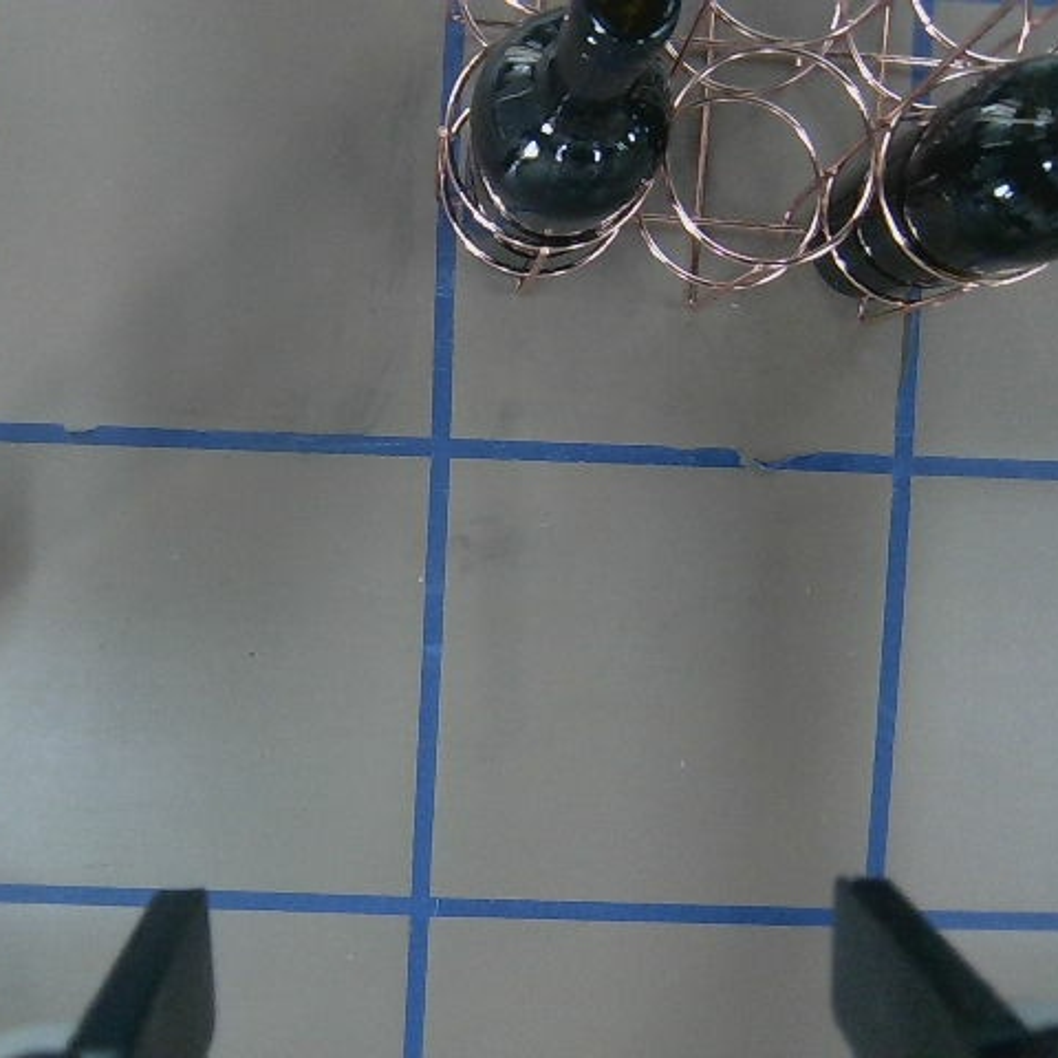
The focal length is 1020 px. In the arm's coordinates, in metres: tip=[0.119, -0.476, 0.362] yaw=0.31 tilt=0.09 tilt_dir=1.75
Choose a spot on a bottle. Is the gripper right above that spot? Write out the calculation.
Bottle: pixel (1019, 170)
Where the gripper would land: (457, 640)
Gap right in the picture: about 0.187 m
Gap up in the picture: about 0.175 m
Picture right, in the arm's axes = (cos(yaw), sin(yaw)) = (cos(0.31), sin(0.31)) = (0.952, 0.305)
Picture up, in the arm's axes = (-sin(yaw), cos(yaw)) = (-0.305, 0.952)
Move = gap right * picture right + gap up * picture up = 0.187 * (0.952, 0.305) + 0.175 * (-0.305, 0.952) = (0.125, 0.224) m
Goal = tip + move = (0.119, -0.476) + (0.125, 0.224) = (0.244, -0.252) m
Distance to move = sqrt(0.125^2 + 0.224^2) = 0.257 m
Lined up (within 0.02 m)? 0.257 >= 0.02, so no
